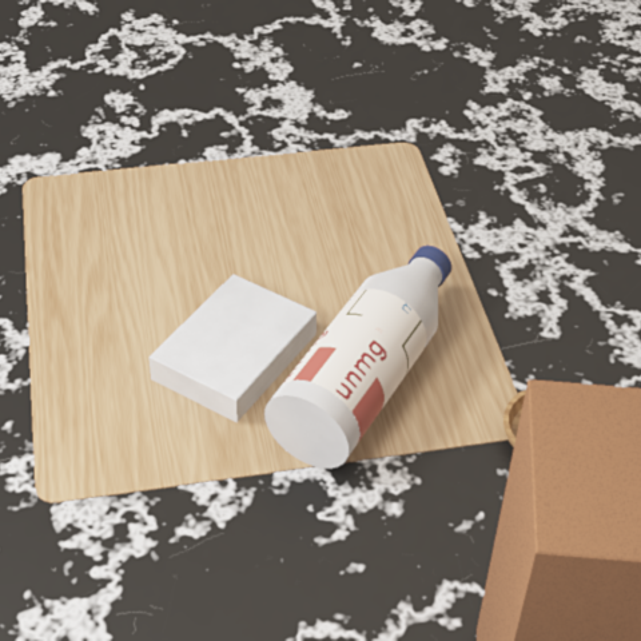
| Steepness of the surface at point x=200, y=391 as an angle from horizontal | 89° |
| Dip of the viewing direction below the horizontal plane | 45° |
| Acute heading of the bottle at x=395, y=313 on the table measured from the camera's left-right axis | 61° |
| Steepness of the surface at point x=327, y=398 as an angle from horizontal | 19° |
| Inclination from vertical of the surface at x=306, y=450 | 0° |
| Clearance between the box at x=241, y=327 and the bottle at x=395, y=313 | 2.2 centimeters |
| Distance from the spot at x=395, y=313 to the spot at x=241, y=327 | 11.4 centimeters |
